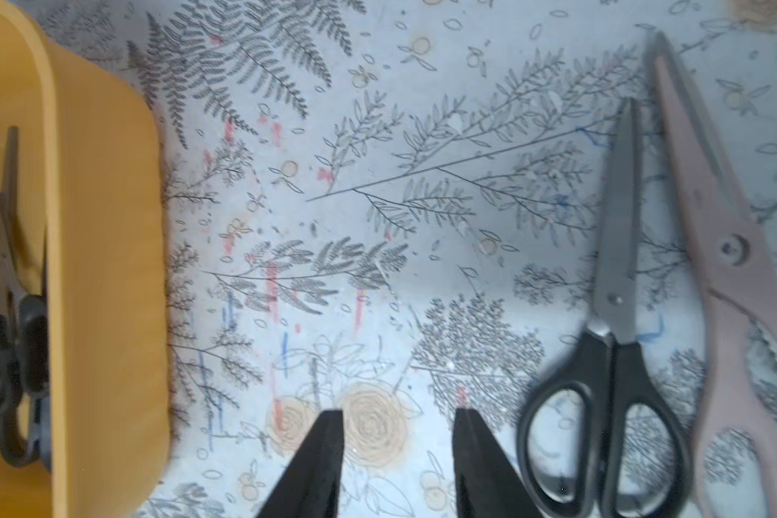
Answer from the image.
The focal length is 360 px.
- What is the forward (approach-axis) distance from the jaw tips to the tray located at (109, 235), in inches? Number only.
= 3.0
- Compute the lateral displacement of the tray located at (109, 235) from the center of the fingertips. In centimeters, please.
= left 12.7
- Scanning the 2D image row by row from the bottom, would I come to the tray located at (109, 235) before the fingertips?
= no
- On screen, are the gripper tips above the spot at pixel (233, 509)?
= yes
